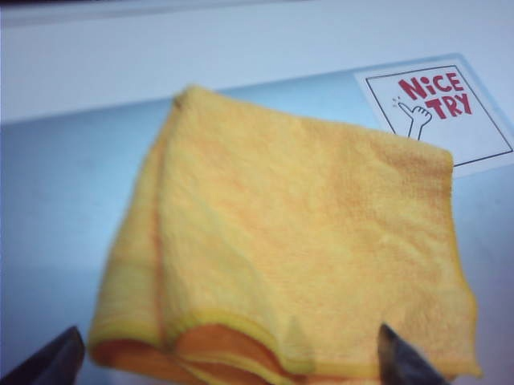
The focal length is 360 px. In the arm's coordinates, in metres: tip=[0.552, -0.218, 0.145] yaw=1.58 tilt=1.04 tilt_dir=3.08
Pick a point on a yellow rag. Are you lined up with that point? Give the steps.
Yellow rag: at (281, 233)
Going straight down, the gripper lands at: (220, 364)
Gap right in the picture ≈ 0.027 m
Gap up in the picture ≈ 0.063 m
Picture right, in the arm's axes = (cos(yaw), sin(yaw)) = (cos(1.58), sin(1.58)) = (-0.009, 1.000)
Picture up, in the arm's axes = (-sin(yaw), cos(yaw)) = (-1.000, -0.009)
Move = gap right × picture right + gap up × picture up = 0.027 × (-0.009, 1.000) + 0.063 × (-1.000, -0.009) = (-0.063, 0.026) m
New position = tip + move = (0.552, -0.218) + (-0.063, 0.026) = (0.489, -0.192) m
Distance to move = √((-0.063)² + 0.026²) = 0.068 m
Lined up (within 0.02 m)? 0.068 ≥ 0.02, so no
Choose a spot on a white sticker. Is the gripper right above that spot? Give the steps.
White sticker: at (430, 102)
Going straight down, the gripper lands at: (220, 364)
Gap right in the picture ≈ 0.129 m
Gap up in the picture ≈ 0.165 m
Picture right, in the arm's axes = (cos(yaw), sin(yaw)) = (cos(1.58), sin(1.58)) = (-0.009, 1.000)
Picture up, in the arm's axes = (-sin(yaw), cos(yaw)) = (-1.000, -0.009)
Move = gap right × picture right + gap up × picture up = 0.129 × (-0.009, 1.000) + 0.165 × (-1.000, -0.009) = (-0.166, 0.128) m
New position = tip + move = (0.552, -0.218) + (-0.166, 0.128) = (0.386, -0.090) m
Distance to move = √((-0.166)² + 0.128²) = 0.210 m
Lined up (within 0.02 m)? 0.210 ≥ 0.02, so no
